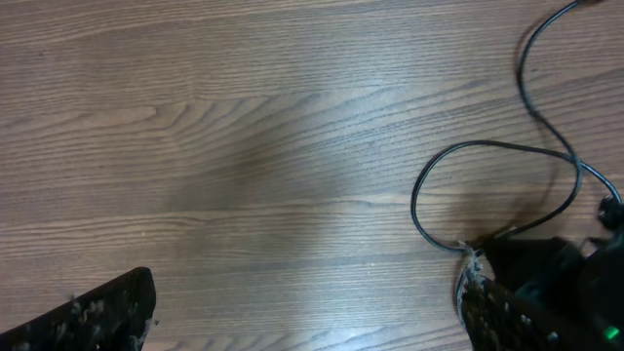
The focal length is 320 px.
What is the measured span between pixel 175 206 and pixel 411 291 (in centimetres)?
29.7

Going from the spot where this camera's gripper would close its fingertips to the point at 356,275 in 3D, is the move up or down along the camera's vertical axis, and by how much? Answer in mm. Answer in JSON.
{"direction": "down", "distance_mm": 85}

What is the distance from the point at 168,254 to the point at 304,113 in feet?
0.76

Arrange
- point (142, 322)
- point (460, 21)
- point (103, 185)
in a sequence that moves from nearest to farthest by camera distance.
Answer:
point (142, 322) → point (460, 21) → point (103, 185)

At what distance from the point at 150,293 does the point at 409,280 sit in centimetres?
33.9

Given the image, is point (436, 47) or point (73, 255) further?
point (73, 255)

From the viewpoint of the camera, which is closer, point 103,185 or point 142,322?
point 142,322

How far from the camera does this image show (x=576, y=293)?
0.24 metres

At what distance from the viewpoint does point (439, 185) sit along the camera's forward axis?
0.36 metres

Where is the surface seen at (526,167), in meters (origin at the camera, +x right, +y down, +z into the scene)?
(0.245, -0.010, 0.361)

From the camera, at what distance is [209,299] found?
1.256 feet

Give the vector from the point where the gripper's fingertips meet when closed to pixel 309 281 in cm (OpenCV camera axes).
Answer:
(-0.3, 9.2, 28.4)

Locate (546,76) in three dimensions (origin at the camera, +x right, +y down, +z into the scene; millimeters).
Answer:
(260, -110, 349)

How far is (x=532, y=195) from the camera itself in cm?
36.4

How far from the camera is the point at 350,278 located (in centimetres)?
37.8

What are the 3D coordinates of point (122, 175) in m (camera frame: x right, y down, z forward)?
(-0.222, 0.000, 0.366)

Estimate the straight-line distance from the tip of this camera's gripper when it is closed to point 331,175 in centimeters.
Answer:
27.2

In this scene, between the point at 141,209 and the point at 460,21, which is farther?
the point at 141,209

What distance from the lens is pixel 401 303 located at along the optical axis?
381mm

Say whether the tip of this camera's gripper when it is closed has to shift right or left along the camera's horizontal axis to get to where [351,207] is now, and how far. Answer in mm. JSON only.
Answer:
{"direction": "right", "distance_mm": 45}

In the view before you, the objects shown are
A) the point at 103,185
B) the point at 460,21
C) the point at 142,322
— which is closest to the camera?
the point at 142,322

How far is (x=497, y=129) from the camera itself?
35.6cm

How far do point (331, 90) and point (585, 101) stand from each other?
0.29 meters

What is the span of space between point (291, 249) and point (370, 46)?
0.810 feet

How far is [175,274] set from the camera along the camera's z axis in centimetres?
37.9

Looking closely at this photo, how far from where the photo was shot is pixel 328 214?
36.9 cm

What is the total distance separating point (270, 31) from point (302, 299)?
31.2 cm
